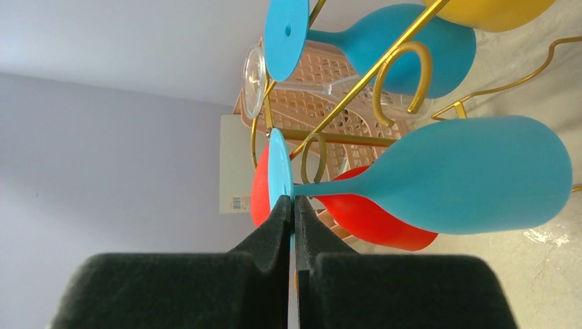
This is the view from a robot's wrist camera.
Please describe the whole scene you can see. Several stemmed glasses in blue, red and yellow rest on a gold-coloured metal rack with curled ends, standing on a light speckled surface. A brownish perforated container is behind them, and a plain pale wall fills the left side. Your black gripper reaches in from the bottom edge.
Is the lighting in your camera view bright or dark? Fairly bright
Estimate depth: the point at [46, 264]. Somewhere near 670 millimeters.
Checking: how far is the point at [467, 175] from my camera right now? Somewhere near 162 millimeters.
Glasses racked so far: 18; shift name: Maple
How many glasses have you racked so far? I have racked 18 glasses so far.
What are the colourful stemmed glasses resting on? They are resting on a gold-coloured metal rack.
